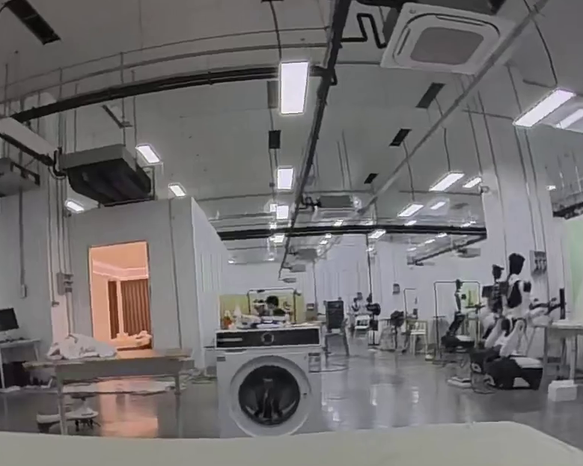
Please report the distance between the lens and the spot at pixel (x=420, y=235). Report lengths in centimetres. Roughly 863.3 cm.
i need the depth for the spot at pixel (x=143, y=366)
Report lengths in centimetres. Depth: 216.1 cm.
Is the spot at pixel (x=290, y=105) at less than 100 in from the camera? no
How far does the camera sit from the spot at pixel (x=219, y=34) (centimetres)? Somewhere near 632.9 cm.
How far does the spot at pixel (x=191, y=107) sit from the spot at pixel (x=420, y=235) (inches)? Estimated: 202.1 in.
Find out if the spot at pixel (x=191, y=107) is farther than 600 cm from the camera yes
